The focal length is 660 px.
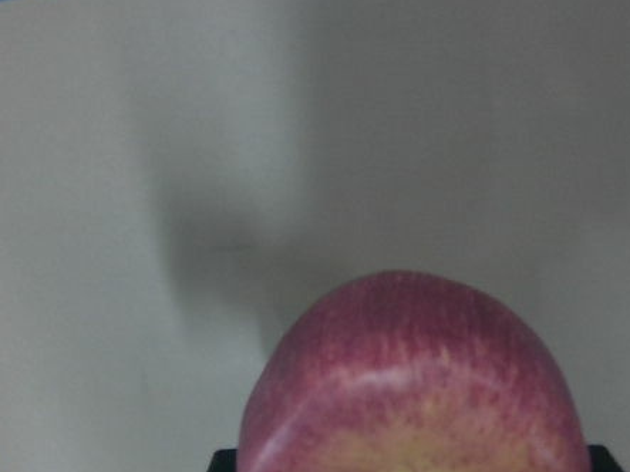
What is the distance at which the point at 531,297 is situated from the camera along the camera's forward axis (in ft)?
0.626

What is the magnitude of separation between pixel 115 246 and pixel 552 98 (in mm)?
130

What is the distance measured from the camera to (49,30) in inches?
7.12

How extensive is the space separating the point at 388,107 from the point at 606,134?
0.061 meters

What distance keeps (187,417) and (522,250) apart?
11.2 centimetres

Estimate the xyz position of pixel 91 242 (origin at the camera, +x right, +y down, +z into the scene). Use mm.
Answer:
(-63, 2, 192)

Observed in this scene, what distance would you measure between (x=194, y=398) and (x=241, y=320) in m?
0.029

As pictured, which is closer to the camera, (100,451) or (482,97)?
(482,97)

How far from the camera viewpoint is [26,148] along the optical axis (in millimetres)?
188

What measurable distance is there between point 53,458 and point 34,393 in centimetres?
2.2

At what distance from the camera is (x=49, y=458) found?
8.16 inches

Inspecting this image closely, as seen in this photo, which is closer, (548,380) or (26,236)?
(548,380)

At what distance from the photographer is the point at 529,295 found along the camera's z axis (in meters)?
0.191

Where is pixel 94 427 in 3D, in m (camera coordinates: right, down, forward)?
(-0.067, 0.058, 0.205)

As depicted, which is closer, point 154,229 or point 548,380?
point 548,380

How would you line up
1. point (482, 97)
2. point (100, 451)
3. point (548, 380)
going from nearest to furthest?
point (548, 380), point (482, 97), point (100, 451)

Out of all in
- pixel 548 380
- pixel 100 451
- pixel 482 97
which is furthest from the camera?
pixel 100 451

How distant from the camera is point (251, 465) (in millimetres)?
125

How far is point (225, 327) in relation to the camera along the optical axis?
0.196 metres

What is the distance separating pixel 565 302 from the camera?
19.1 centimetres

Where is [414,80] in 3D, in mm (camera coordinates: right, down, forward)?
(27, -43, 179)

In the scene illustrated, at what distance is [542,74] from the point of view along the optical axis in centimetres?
17.7

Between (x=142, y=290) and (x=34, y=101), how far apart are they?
6.0 centimetres
